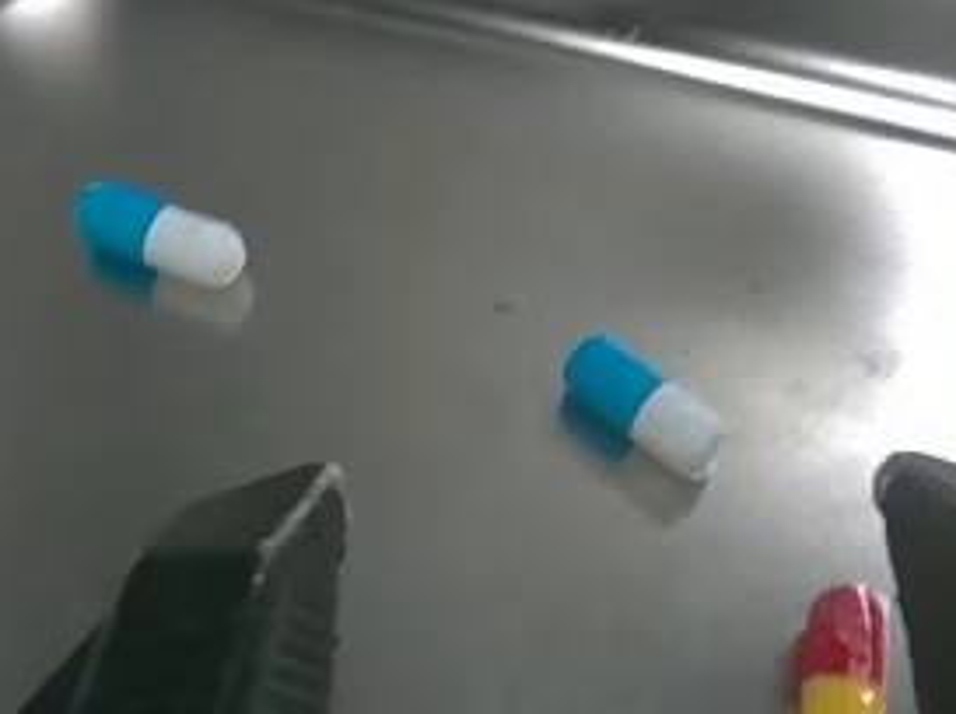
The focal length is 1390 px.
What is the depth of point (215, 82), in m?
0.174
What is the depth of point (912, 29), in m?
0.176
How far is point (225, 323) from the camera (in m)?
0.151
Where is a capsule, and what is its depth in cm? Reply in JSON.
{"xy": [607, 376], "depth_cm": 14.4}
